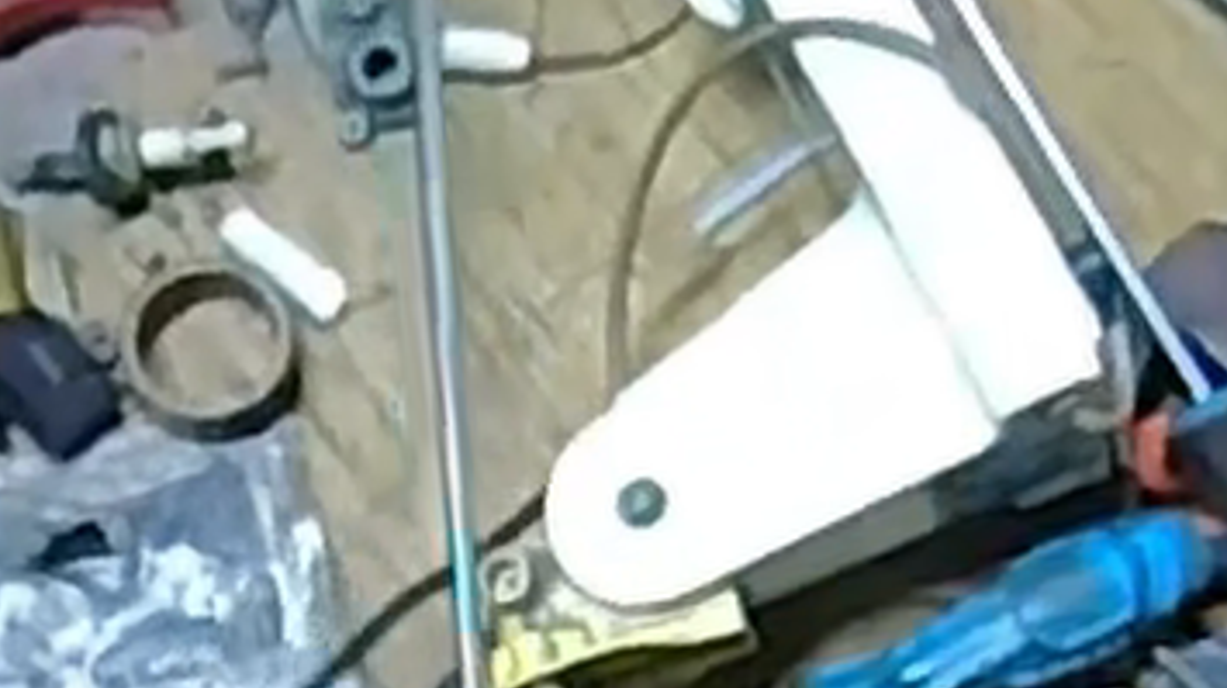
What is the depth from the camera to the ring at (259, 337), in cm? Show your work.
Opposite edges: (121, 352), (304, 352)
Physical size across the view: about 4.9 cm
Size in the image = 304 - 121 = 183 px
Focal length: about 2640 px
Depth = focal length * physical size / size in the image = 2640 * 4.9 / 183 = 70.7 cm
